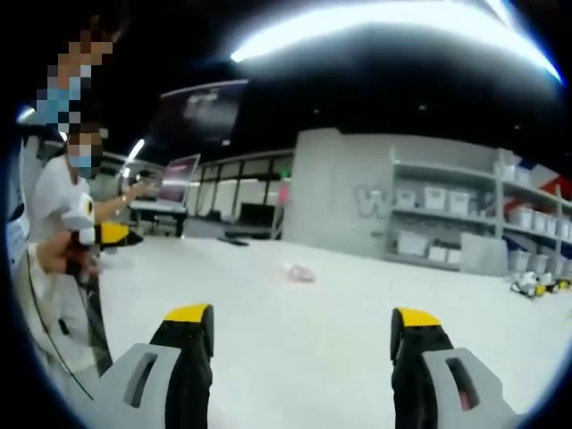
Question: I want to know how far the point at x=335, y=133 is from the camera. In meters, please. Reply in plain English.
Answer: The depth of the point at x=335, y=133 is 3.065 meters.

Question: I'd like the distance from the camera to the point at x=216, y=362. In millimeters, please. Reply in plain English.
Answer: The depth of the point at x=216, y=362 is 139 millimeters.

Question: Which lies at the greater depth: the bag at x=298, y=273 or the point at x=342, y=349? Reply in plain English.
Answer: Of the bag at x=298, y=273 and the point at x=342, y=349, the one farther from the camera is the bag at x=298, y=273.

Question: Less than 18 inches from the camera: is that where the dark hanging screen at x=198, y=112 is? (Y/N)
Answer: N

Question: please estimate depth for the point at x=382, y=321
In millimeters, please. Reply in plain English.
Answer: Relative to the camera, the point at x=382, y=321 sits at a depth of 284 millimeters.

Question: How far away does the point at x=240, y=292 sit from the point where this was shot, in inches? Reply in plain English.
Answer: The point at x=240, y=292 appears at a camera distance of 13.3 inches.

